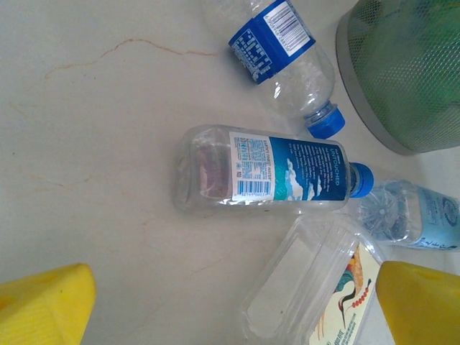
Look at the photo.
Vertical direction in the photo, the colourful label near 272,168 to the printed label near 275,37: up.
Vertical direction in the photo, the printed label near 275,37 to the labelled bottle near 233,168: down.
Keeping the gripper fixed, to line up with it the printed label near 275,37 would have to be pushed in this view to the left.
